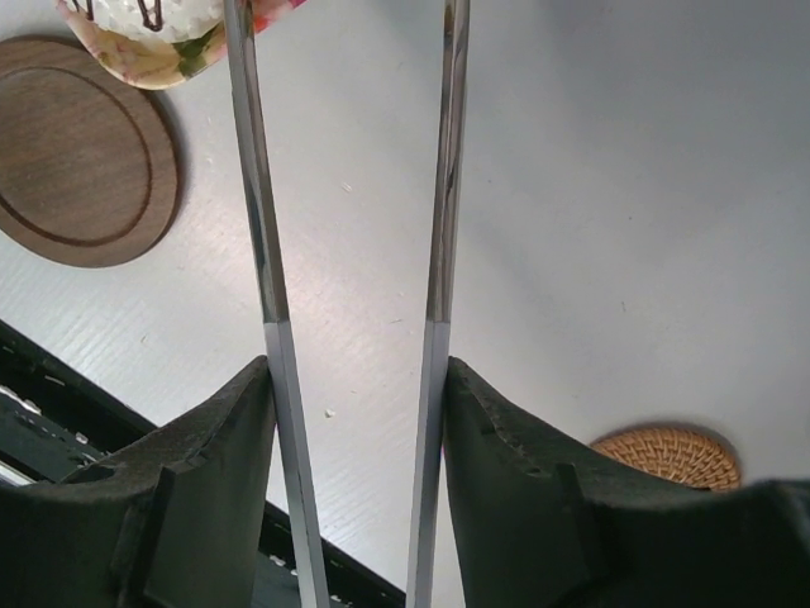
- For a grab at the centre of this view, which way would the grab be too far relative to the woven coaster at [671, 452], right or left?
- left
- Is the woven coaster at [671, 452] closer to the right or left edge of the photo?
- right
